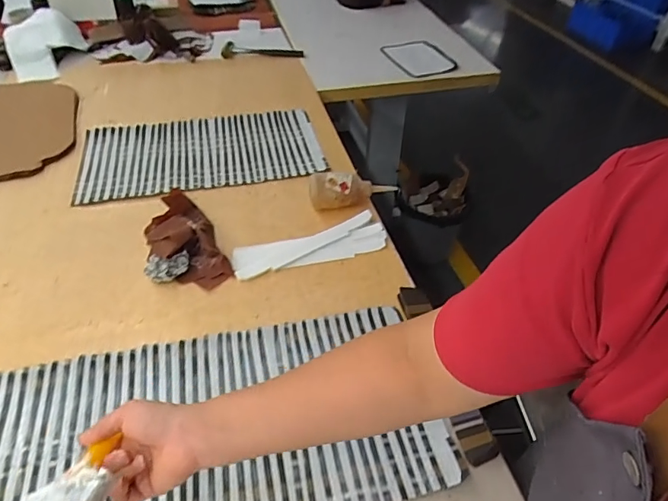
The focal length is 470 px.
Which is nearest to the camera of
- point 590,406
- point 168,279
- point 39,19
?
point 590,406

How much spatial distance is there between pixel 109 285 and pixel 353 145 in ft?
5.203

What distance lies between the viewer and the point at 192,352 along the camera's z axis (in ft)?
2.119

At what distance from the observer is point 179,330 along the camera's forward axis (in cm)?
67.1

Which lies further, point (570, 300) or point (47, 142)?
point (47, 142)

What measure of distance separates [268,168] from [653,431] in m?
0.834

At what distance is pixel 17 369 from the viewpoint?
616mm

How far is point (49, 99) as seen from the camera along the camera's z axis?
3.405ft

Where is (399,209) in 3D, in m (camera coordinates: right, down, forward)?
(0.239, -0.151, 1.697)

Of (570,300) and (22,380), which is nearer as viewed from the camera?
(570,300)

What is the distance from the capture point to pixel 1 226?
819mm

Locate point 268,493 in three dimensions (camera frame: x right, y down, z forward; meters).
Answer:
(-0.073, 0.274, 0.526)

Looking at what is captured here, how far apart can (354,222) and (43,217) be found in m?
0.554

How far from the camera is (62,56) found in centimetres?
124.5

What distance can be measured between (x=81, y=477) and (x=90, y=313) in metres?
0.381

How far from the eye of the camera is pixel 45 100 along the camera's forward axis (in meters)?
1.037

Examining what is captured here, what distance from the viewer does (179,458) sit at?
1.279ft

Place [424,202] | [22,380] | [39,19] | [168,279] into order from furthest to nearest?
[424,202] → [39,19] → [168,279] → [22,380]

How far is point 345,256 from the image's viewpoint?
30.58 inches

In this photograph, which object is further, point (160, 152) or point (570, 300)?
point (160, 152)

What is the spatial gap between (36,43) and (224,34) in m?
0.503

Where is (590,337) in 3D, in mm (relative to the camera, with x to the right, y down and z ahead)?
(129, 44, 235)

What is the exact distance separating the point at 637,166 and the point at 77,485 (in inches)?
16.66
